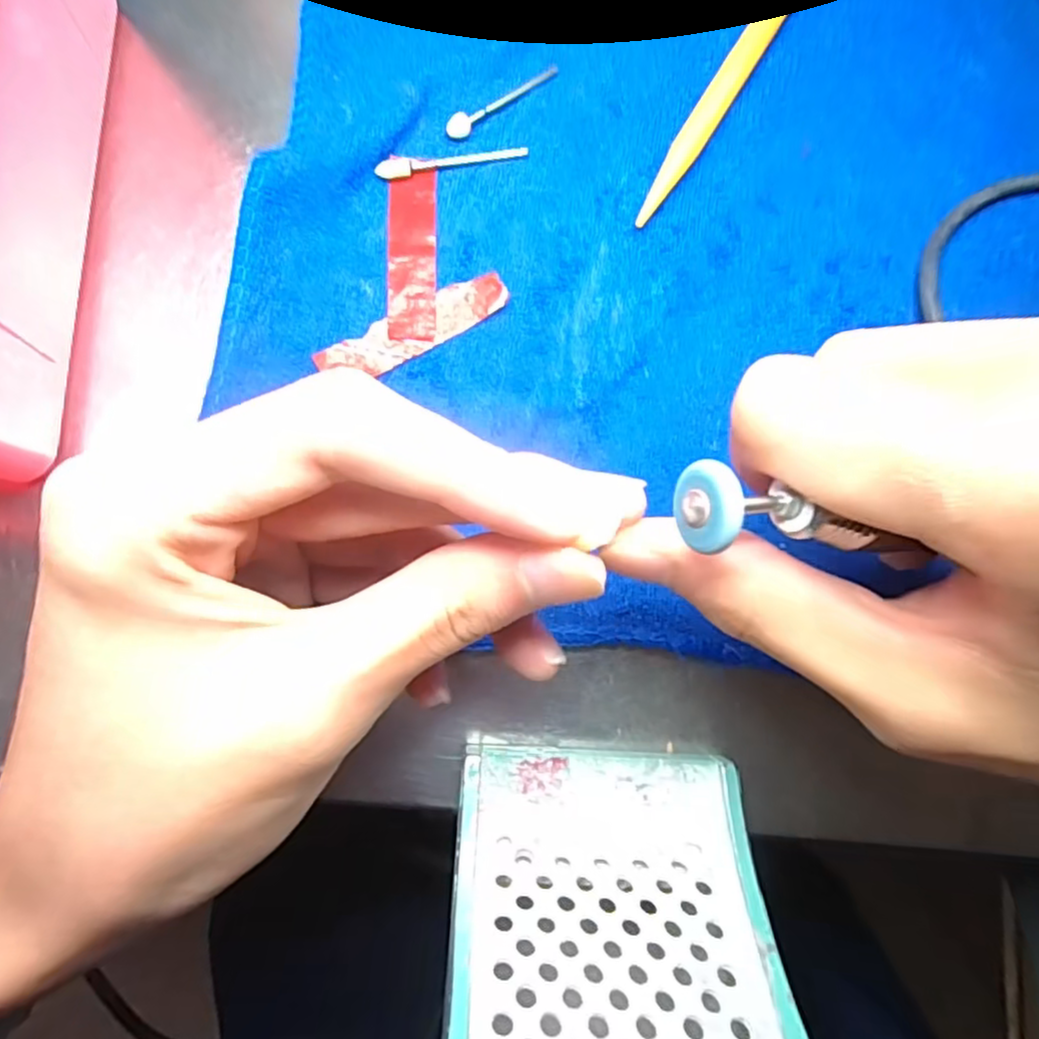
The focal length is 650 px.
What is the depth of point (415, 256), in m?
0.190
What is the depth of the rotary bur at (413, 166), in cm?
19.8
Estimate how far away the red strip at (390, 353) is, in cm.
19.0
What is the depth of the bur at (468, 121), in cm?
20.1
